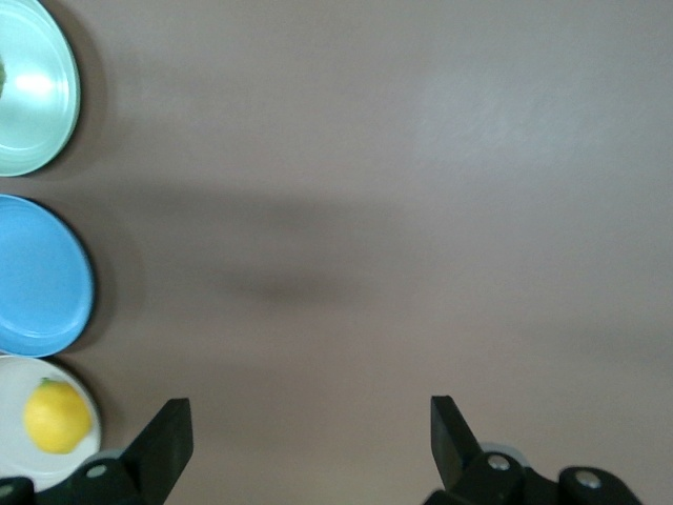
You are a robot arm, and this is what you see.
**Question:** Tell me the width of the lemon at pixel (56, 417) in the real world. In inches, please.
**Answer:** Maybe 3.1 in.

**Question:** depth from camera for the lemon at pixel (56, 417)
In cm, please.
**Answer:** I'd say 46.8 cm.

